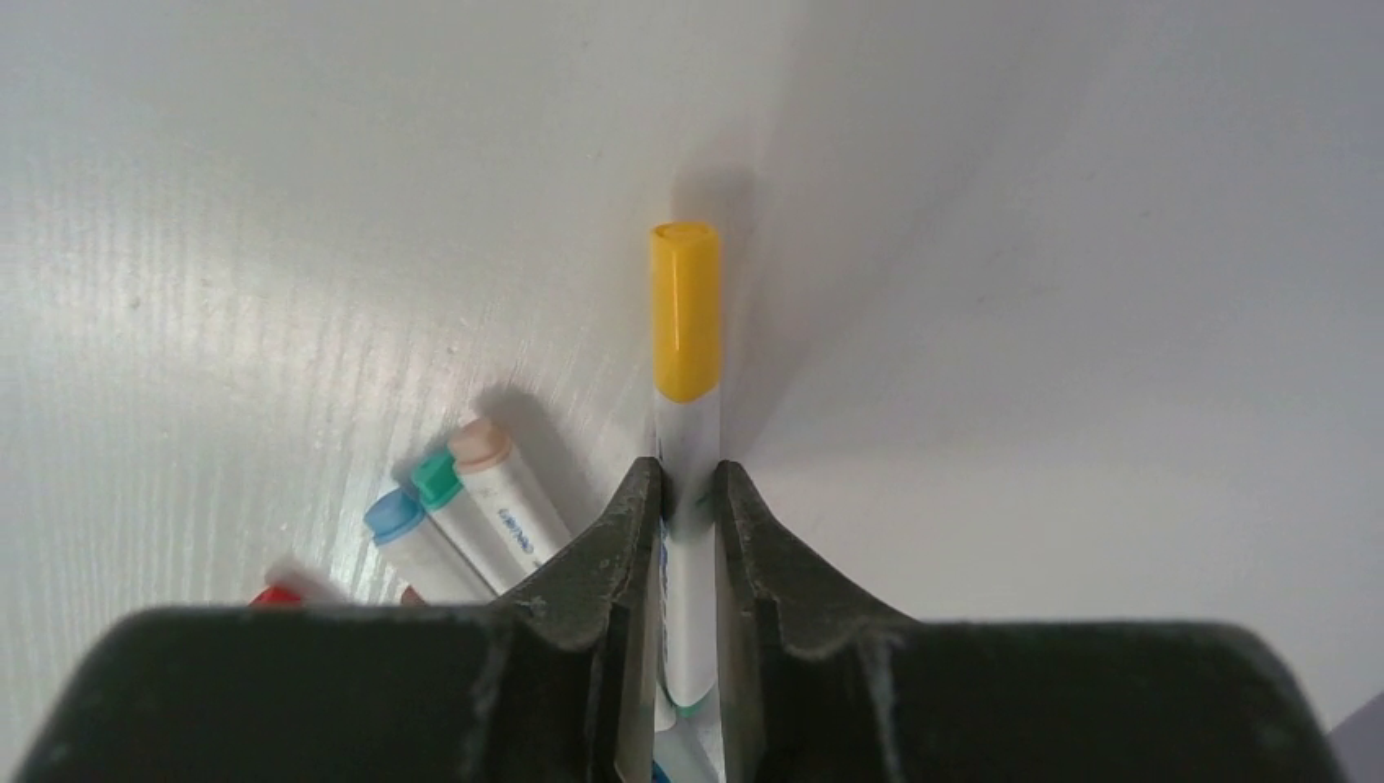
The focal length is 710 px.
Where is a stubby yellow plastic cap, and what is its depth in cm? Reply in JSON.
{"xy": [684, 260], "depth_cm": 11.7}
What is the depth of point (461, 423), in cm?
14.6
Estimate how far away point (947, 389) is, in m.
0.145
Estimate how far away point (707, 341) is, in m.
0.127
